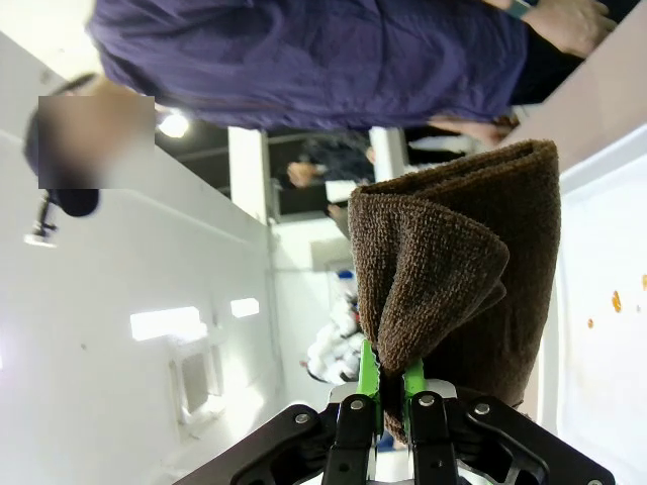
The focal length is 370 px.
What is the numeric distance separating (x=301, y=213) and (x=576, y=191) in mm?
6269

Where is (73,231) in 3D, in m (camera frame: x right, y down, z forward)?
(-1.380, -0.123, 1.766)

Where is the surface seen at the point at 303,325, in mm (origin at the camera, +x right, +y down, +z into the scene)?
(-243, 1219, 6156)

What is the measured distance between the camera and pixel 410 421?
8.9 cm

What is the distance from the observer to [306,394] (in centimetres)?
594.0

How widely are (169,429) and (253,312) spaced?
2.636 m

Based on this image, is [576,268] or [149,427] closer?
[576,268]

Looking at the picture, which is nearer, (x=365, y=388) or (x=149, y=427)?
(x=365, y=388)

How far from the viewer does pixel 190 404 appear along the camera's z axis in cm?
283.4

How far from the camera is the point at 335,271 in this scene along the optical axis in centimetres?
628.6

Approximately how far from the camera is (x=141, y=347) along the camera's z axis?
7.583 ft

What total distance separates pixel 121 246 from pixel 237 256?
8.134 ft

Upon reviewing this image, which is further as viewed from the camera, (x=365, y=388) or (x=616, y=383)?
(x=616, y=383)

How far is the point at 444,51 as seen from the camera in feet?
1.381

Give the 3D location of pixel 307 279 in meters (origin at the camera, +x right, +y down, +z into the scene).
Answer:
(-0.177, 0.439, 6.305)

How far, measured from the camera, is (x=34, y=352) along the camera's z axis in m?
1.342

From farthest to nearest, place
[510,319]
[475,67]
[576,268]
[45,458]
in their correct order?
[45,458]
[475,67]
[576,268]
[510,319]

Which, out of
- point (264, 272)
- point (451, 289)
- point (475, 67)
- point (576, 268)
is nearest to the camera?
point (451, 289)

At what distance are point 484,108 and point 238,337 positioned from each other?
13.562 feet

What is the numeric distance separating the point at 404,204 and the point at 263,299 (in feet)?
18.468

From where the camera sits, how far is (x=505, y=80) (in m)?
0.454

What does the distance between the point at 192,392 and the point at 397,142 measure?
255.4cm

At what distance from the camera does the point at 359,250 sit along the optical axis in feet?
0.383
